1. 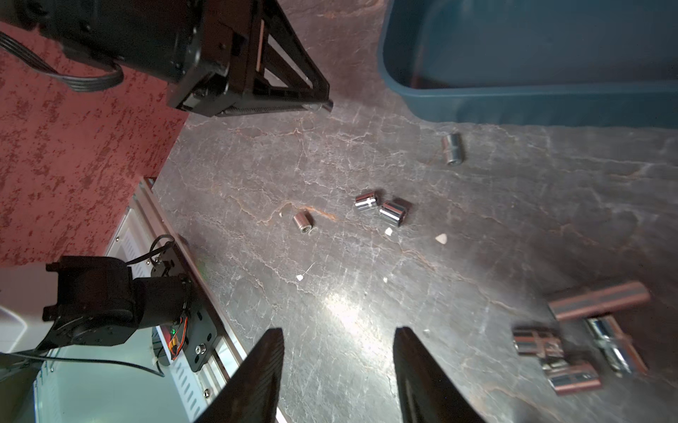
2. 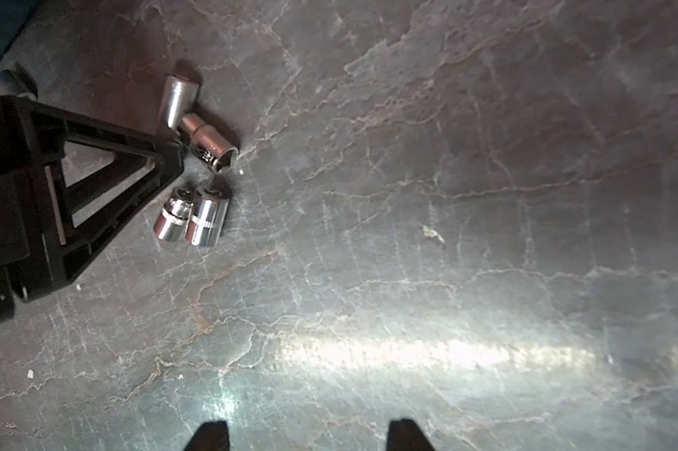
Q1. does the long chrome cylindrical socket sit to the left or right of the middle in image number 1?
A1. Right

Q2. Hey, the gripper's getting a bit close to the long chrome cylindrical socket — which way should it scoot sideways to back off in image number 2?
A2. Right

